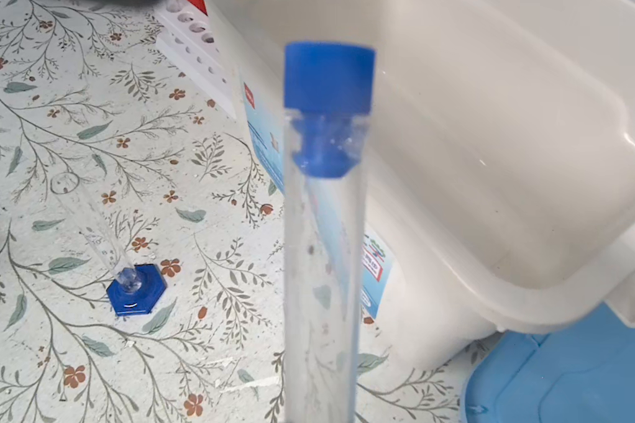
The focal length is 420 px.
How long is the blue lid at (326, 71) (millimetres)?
I'd say 14 millimetres.
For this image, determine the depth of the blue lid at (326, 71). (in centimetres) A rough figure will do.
6 centimetres.
